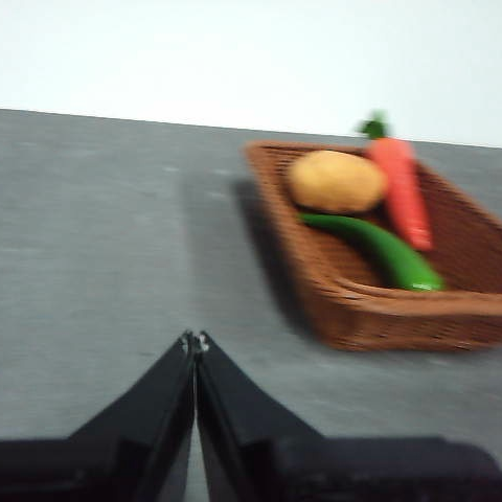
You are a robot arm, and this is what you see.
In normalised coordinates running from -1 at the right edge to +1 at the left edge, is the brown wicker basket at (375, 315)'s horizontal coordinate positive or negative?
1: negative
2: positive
1

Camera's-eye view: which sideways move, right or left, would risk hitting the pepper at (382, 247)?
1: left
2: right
2

